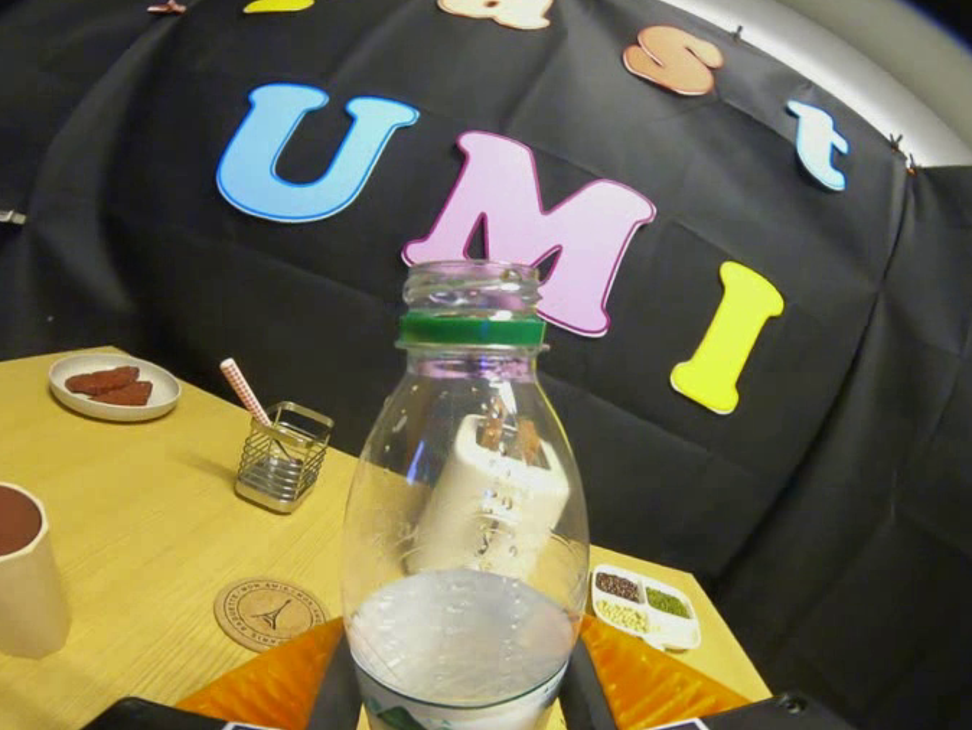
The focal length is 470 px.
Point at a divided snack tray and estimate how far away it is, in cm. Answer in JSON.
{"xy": [642, 606], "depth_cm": 49.2}
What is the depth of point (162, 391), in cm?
61.2
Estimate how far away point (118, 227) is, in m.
0.648
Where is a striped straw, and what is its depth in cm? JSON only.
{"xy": [231, 372], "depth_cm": 38.3}
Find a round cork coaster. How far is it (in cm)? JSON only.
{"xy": [270, 610], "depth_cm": 29.4}
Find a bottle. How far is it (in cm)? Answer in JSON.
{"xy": [469, 509], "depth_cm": 9.1}
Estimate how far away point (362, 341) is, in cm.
68.8
